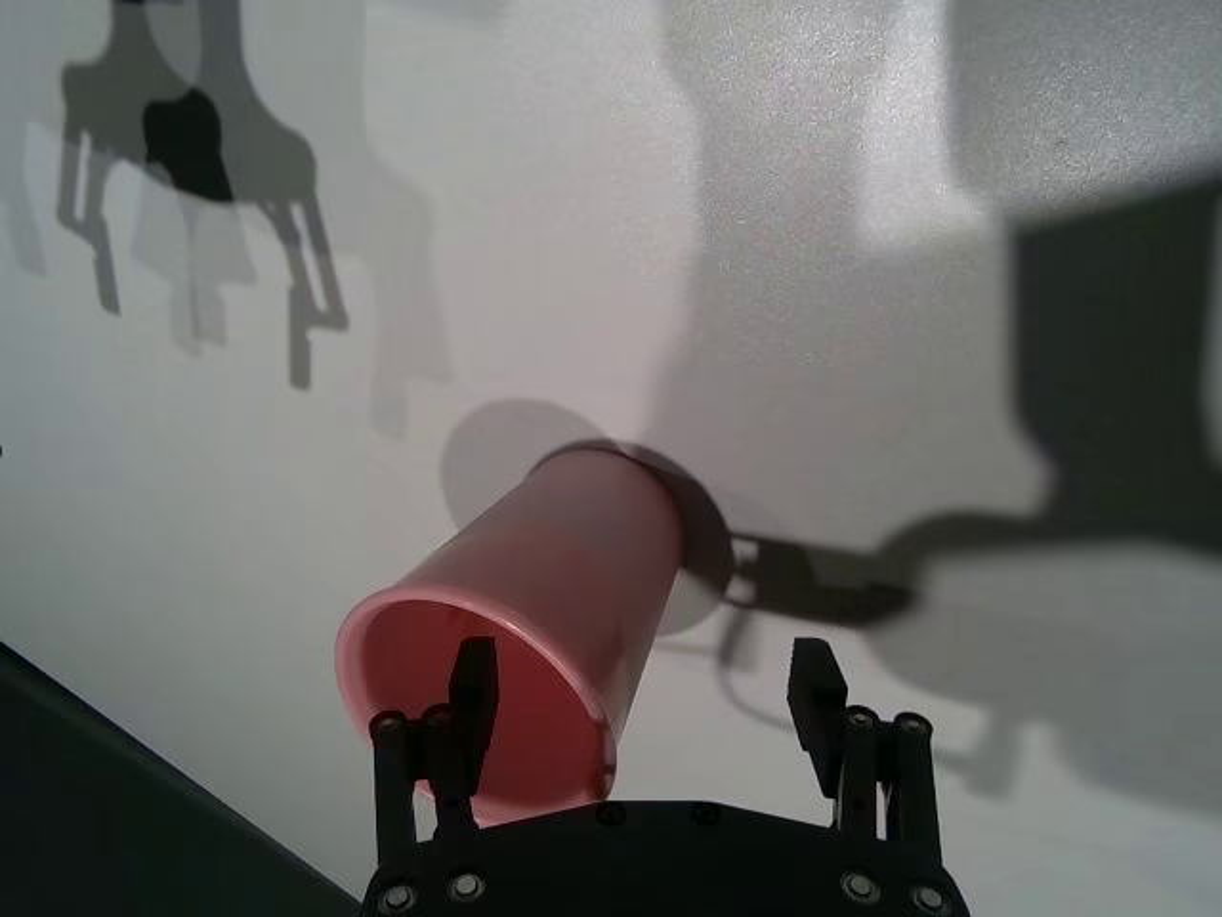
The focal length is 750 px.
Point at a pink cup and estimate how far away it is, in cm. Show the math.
Location: (562, 574)
Edge pixels: (456, 536), (616, 744)
Size in the image = √((616 − 456)² + (744 − 536)²) = 262 px
True size ≈ 5.7 cm
Depth = focal length × true size ÷ size in the image = 750 × 5.7 ÷ 262 = 16.3 cm
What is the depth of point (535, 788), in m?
0.173
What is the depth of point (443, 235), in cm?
20.6
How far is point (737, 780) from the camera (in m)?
0.256
